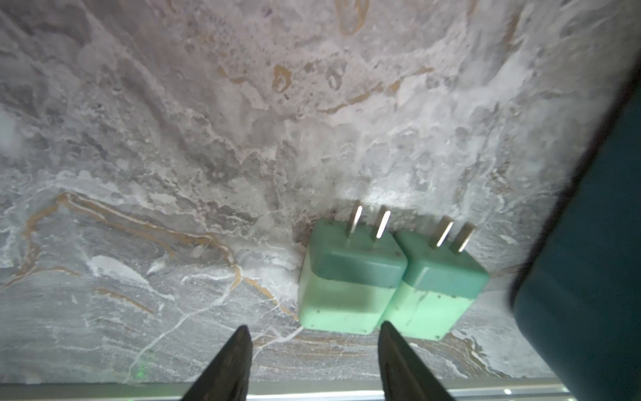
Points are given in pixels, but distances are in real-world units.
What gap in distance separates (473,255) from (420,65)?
102 millimetres

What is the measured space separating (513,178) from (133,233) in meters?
0.185

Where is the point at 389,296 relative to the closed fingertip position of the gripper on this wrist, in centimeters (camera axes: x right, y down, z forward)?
(3.3, -1.1, 0.5)

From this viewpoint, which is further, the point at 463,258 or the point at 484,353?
the point at 484,353

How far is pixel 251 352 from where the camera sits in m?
0.094

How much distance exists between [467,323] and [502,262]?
0.161 ft

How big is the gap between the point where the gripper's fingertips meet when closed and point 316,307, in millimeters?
8

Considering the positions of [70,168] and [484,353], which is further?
[484,353]

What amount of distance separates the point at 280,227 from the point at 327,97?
2.33 inches

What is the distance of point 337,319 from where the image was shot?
10.4 cm

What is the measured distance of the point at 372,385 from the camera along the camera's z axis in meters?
0.173

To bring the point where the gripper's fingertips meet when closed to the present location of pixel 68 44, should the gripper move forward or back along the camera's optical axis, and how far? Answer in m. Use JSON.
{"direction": "back", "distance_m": 0.020}

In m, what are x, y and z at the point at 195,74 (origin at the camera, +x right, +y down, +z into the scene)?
(-0.044, -0.044, 0.082)

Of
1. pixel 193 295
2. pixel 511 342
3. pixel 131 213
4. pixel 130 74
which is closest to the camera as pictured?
pixel 130 74

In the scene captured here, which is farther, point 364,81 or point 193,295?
point 193,295

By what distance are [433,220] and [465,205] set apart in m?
0.017

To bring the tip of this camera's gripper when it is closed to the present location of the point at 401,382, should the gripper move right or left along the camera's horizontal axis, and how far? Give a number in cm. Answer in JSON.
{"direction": "right", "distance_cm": 2.7}

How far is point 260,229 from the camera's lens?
0.110m

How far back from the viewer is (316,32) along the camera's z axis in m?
0.080

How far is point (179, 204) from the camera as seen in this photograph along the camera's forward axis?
3.99 inches

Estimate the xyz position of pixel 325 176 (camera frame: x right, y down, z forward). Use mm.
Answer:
(4, -11, 102)

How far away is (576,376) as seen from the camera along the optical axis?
4.23 inches

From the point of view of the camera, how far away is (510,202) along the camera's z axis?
117 mm

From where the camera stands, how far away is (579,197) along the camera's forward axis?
0.364 ft

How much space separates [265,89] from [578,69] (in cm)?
12.9

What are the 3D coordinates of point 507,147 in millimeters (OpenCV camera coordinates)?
(89, -24, 104)

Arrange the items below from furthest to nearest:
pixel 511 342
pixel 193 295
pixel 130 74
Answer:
pixel 511 342 > pixel 193 295 > pixel 130 74
